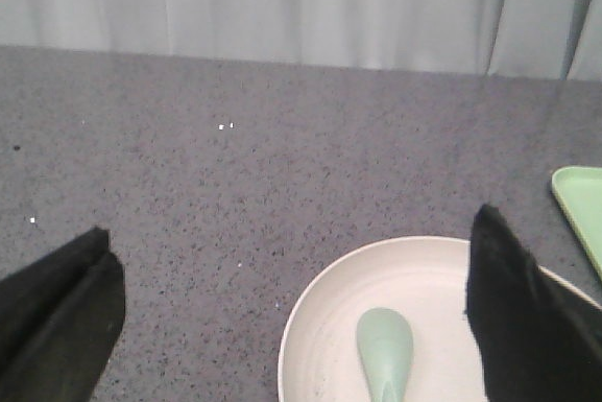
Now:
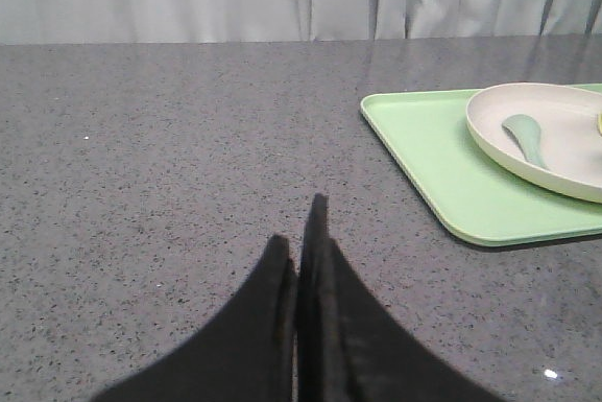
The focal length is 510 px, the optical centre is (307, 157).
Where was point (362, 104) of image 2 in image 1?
[553, 178]
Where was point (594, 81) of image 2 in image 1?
out of view
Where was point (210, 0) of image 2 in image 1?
[382, 25]
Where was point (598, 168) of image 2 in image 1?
out of view
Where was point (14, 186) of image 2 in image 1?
[173, 234]
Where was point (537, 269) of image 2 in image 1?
out of view
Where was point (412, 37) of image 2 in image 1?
out of view
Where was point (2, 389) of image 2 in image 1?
out of view
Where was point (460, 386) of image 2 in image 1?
on the gripper
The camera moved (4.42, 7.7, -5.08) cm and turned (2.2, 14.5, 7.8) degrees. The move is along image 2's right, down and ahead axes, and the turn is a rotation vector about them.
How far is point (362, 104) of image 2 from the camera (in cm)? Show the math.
Match in image 1: (553, 178)
Lens distortion: small
Corrected for the turn = (553, 178) rotated by (-2.2, -14.5, -7.8) degrees = (411, 173)
Disparity in y = 173 − 104 = 69 px
Pixels from centre = 173 − 157 = 16 px
Depth = (focal length × move down − pixels from centre × move ahead) / disparity = (510 × 7.7 − 16 × (-5.08)) / 69 = (3927 − (-81.28)) / 69 = 4008.28 / 69 = 58.1 cm
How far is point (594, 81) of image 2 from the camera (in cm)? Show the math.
Match in image 1: out of view, so can't triangulate
Estimated depth ≈ 72.7 cm
